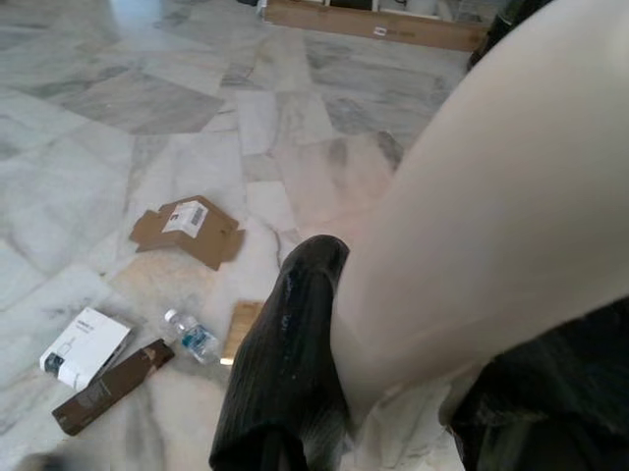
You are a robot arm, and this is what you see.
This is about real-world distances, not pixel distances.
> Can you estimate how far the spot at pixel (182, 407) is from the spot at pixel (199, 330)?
Just about 13.7 centimeters.
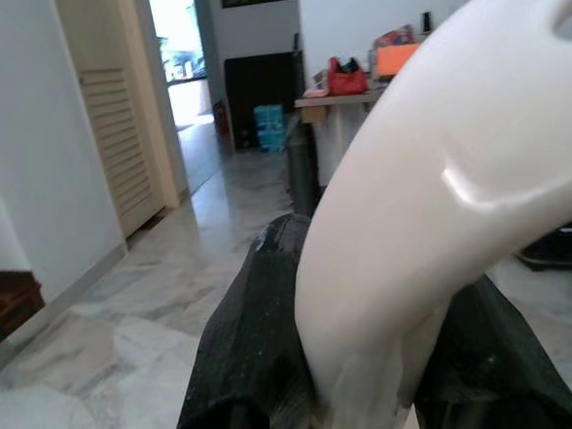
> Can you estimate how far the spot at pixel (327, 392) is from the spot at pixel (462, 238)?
Just about 3.2 centimeters.
